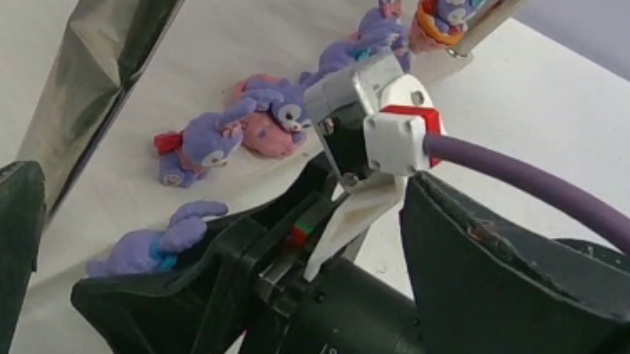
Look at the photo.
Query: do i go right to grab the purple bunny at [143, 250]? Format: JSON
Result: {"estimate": false}
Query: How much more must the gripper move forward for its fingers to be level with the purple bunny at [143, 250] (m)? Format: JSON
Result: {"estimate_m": 0.058}
